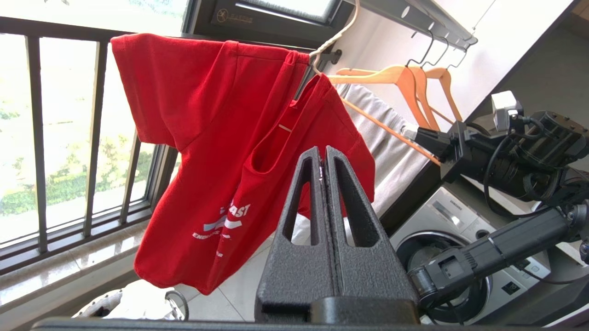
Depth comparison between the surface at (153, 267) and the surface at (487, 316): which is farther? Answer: the surface at (487, 316)
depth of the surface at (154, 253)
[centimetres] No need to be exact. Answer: 56 cm
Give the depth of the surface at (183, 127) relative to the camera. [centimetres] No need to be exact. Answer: 42 cm
